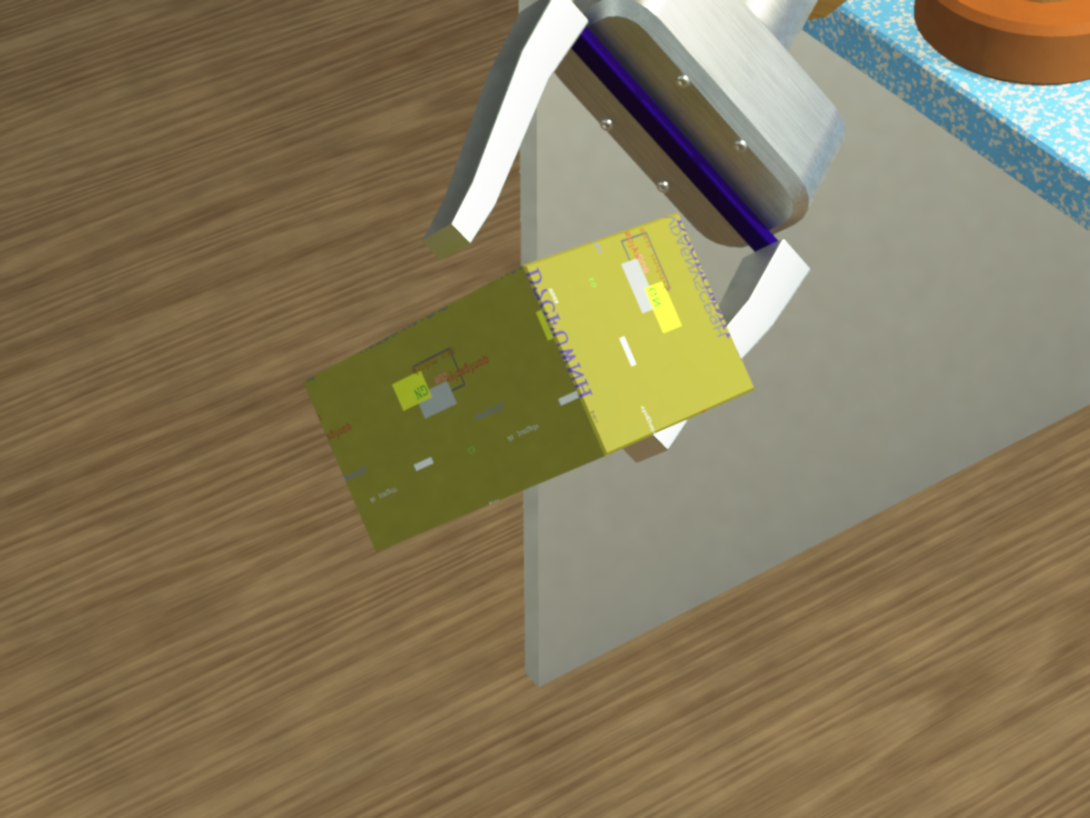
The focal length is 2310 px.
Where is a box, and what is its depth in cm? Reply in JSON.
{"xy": [528, 380], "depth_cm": 74.0}
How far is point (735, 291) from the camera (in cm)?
89.0
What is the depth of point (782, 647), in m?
1.90
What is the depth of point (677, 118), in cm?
88.3
